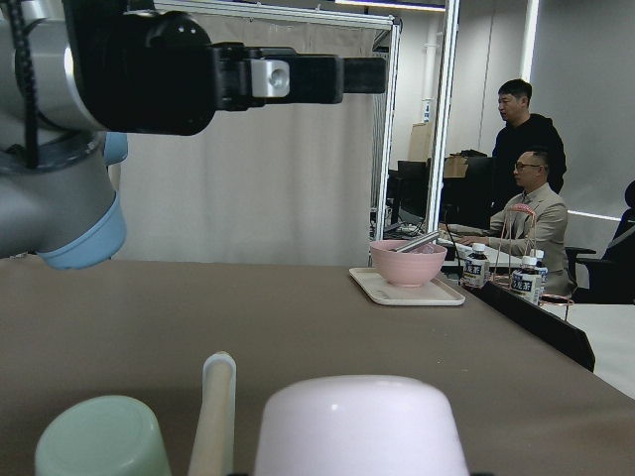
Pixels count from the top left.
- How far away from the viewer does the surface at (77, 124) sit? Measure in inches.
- It's about 11.2 in away.
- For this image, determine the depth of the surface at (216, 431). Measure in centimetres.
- It's 21.4 cm away.
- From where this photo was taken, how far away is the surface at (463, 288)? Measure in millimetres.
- It's roughly 1207 mm from the lens.
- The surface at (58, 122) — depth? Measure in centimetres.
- It's 28.1 cm away.
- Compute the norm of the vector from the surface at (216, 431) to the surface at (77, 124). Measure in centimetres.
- Around 20.2 cm, point to point.
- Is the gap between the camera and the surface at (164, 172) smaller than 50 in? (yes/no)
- No
